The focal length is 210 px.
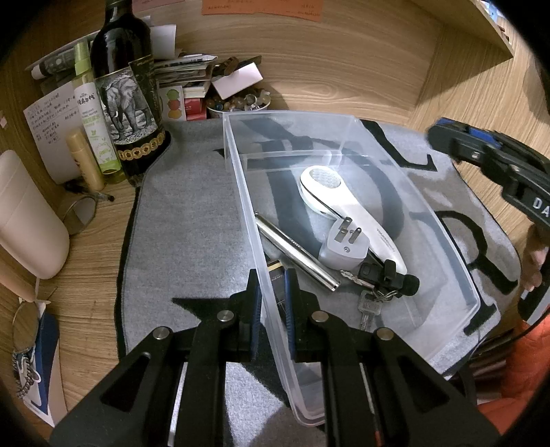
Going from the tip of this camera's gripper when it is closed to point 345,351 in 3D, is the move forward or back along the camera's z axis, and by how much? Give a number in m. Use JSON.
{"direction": "back", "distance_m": 0.073}

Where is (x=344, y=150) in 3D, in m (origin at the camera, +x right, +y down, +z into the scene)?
(0.094, -0.098, 0.266)

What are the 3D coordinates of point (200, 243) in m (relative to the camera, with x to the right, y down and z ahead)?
(-0.070, 0.020, 0.191)

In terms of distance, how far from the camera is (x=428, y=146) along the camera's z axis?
368mm

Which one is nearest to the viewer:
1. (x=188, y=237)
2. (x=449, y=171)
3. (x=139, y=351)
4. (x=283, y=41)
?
(x=139, y=351)

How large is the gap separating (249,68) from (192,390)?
35.3cm

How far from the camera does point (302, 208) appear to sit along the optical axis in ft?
0.75

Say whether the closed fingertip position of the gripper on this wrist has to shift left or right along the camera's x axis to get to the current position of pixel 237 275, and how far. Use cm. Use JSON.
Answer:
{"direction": "left", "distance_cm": 3.3}

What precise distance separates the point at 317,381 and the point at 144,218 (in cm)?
22.7

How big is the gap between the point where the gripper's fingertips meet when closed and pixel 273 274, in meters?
0.04

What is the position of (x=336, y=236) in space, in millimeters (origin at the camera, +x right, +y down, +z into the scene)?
(51, 12, 173)

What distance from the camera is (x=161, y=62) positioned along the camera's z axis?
0.19 meters

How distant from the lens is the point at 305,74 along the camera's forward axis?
34.0 cm

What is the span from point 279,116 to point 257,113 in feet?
0.08

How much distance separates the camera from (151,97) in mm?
169

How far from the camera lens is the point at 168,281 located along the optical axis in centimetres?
16.5

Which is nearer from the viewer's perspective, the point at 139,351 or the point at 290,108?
the point at 139,351

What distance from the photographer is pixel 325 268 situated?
175 millimetres

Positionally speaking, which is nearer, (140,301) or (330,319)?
(330,319)

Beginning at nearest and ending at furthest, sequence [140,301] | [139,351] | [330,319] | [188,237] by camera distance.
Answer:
[139,351] < [330,319] < [140,301] < [188,237]

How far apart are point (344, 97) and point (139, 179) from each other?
16.87 inches

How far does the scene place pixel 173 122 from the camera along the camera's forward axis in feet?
0.83

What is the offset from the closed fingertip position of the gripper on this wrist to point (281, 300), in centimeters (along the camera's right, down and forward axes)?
(0.5, 2.6, 2.7)

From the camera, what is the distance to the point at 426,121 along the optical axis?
1.308ft

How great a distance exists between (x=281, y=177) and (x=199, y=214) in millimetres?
108

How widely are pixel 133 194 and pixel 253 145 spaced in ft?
0.56

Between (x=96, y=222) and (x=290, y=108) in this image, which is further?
(x=290, y=108)
